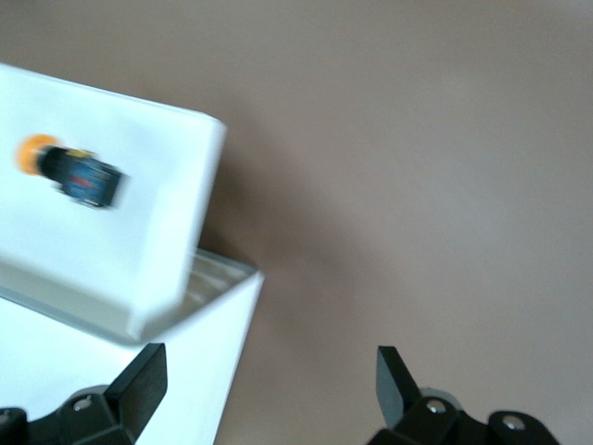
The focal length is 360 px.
[request] Relative to the button near column 69, row 171, is a rightward gripper move in the camera view a move toward or away from it?
[reply] Away from
[request] Would the centre of the photo get closer to the button near column 69, row 171 if the button near column 69, row 171 were nudged slightly rightward?
[reply] Yes
